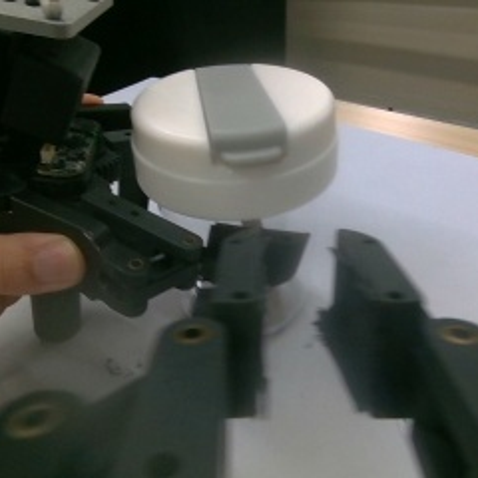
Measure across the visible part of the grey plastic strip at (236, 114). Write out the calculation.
Actual size ≈ 2.5 cm
Edge pixels: (205, 121), (273, 107)
Size in the image = √((273 − 205)² + (121 − 107)²) = 69 px
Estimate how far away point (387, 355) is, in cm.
7.7
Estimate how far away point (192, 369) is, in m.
0.061
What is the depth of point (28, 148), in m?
0.153
